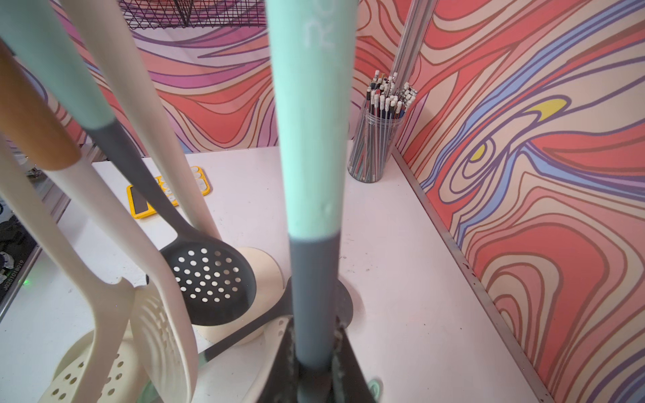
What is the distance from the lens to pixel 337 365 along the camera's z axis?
0.067 meters

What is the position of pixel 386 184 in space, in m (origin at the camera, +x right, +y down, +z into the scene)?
(0.170, -0.035, 0.516)

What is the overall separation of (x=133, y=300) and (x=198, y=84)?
0.457m

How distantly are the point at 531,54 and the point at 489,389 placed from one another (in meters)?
0.426

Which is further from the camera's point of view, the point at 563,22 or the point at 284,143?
the point at 563,22

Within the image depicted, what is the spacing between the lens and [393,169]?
54.7 centimetres

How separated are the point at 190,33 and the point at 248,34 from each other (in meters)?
0.107

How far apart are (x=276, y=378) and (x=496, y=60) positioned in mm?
483

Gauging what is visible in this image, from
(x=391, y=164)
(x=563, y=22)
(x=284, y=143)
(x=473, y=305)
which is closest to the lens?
(x=284, y=143)

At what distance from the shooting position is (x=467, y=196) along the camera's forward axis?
0.423 metres

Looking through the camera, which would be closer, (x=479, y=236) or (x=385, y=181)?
(x=479, y=236)

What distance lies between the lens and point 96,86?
3.46 inches

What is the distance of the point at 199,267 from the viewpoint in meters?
0.230

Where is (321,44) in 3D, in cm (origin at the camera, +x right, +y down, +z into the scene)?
(0.2, -2.4, 3.7)

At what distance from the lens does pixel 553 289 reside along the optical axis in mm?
307

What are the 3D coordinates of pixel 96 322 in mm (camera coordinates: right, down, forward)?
(-137, 73, 143)

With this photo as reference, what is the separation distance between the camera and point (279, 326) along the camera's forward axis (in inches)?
11.29

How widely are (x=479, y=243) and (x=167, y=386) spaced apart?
0.490 metres

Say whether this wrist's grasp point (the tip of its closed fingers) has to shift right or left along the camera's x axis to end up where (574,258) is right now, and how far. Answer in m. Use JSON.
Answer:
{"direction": "right", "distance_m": 0.331}

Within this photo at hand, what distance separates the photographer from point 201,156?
53.8 cm

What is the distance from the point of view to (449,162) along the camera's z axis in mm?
456

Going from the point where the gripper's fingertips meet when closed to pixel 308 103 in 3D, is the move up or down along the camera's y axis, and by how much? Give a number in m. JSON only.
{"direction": "up", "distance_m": 0.067}

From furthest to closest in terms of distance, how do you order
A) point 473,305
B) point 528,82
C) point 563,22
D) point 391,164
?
point 391,164
point 473,305
point 528,82
point 563,22

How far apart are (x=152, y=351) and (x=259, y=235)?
0.718 ft

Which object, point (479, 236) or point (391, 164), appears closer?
point (479, 236)

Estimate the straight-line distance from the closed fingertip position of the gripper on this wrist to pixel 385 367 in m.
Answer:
0.288

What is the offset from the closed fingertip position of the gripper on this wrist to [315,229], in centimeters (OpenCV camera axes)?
(0.0, -4.4, -4.4)
